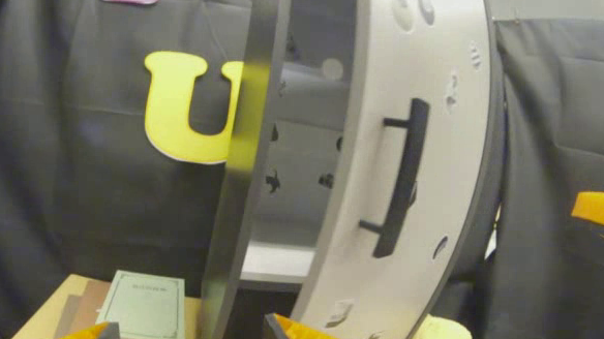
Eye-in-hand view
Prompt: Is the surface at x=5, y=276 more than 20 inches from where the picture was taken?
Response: Yes.

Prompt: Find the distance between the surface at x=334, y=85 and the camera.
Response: It's about 0.756 metres away.

